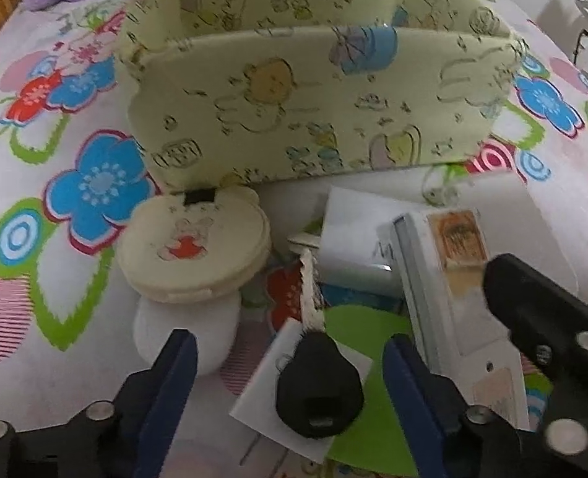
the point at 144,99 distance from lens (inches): 5.5
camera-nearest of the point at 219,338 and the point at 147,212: point at 219,338
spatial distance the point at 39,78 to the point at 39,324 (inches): 9.7
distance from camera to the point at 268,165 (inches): 7.8
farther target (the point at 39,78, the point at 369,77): point at 39,78
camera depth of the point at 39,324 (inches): 6.7
